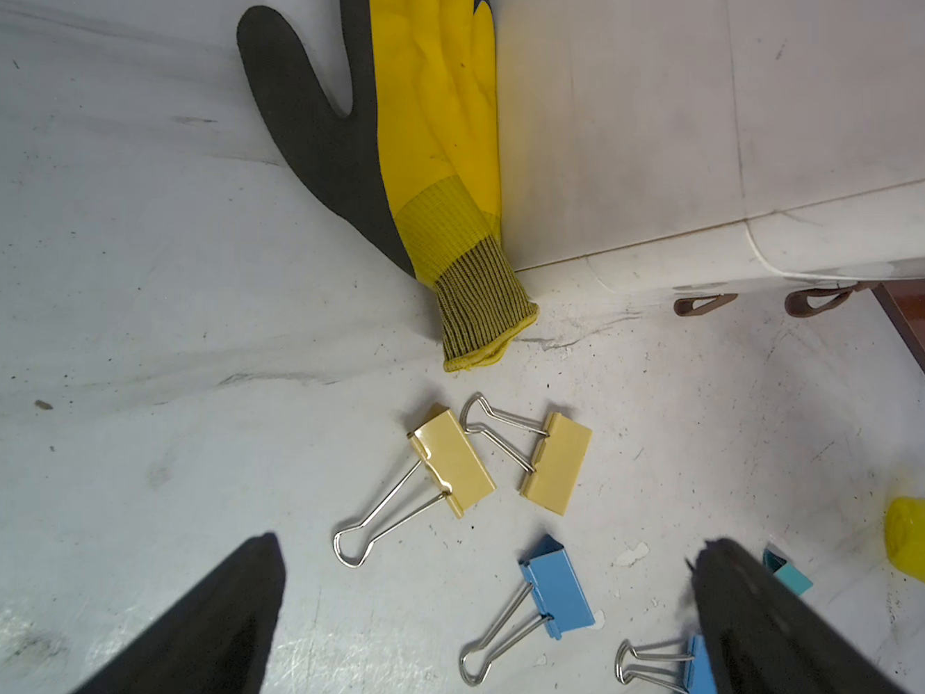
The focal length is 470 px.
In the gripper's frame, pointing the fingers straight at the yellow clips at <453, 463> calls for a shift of 2 cm to the left and 9 cm down.
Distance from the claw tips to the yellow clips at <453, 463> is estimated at 15 cm.
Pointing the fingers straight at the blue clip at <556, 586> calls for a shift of 4 cm to the right and 18 cm down.
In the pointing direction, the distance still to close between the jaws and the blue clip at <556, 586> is 11 cm.
